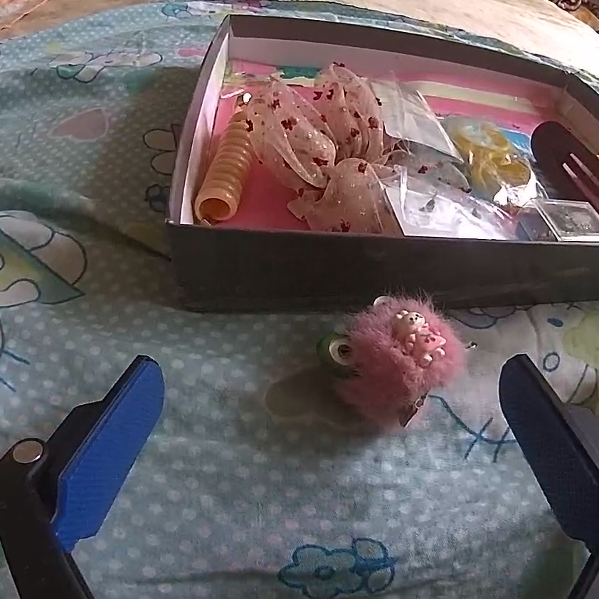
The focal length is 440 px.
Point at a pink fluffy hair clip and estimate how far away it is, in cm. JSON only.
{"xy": [398, 351], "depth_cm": 11.5}
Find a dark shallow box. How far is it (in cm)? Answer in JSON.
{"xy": [224, 268], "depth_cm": 13.5}
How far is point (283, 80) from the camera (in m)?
0.29
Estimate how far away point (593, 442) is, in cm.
6.8
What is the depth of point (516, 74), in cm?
33.0
